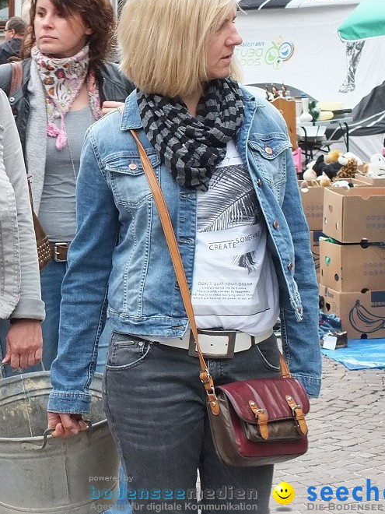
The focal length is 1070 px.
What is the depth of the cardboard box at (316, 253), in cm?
841.4
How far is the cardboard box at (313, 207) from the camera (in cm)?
838.3
